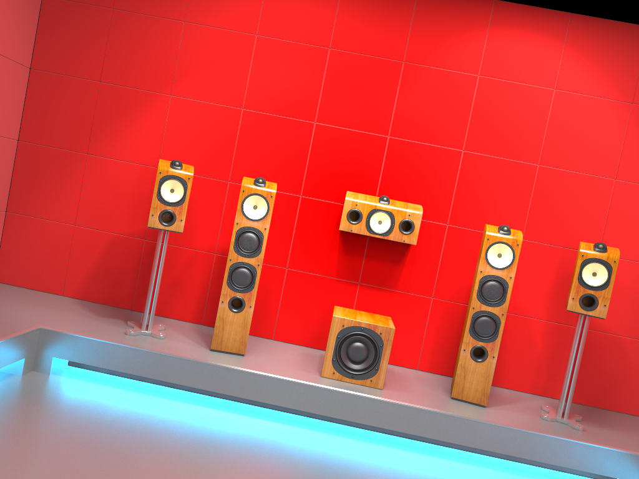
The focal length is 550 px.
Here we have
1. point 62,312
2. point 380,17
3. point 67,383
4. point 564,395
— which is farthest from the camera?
point 380,17

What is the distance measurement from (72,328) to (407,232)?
2.06 metres

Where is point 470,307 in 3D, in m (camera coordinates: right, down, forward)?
(0.87, 0.39, 3.19)

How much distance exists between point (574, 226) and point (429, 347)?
125 cm

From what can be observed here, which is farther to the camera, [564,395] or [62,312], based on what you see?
[62,312]

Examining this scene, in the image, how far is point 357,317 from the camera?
3.21m

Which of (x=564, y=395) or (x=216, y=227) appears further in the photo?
(x=216, y=227)

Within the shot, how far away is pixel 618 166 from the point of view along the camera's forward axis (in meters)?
3.61

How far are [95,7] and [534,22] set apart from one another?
293cm

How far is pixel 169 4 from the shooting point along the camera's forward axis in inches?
147

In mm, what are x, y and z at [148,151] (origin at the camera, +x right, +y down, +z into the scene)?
(-1169, -598, 3776)

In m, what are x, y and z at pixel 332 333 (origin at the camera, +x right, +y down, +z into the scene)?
(0.08, 0.54, 3.14)

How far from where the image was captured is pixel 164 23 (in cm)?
374

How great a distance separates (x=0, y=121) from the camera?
3.60m

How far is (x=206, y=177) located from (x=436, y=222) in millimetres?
1582

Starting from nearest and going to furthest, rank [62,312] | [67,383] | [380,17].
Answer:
[67,383] < [62,312] < [380,17]

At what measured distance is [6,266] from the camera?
3.86 meters

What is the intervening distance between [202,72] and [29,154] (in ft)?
4.37

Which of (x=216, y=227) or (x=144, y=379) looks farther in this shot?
(x=216, y=227)

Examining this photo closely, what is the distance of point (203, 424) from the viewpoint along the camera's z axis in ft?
9.20

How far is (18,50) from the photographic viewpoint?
143 inches

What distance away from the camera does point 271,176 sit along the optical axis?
12.3ft

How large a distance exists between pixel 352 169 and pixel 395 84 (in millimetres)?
632
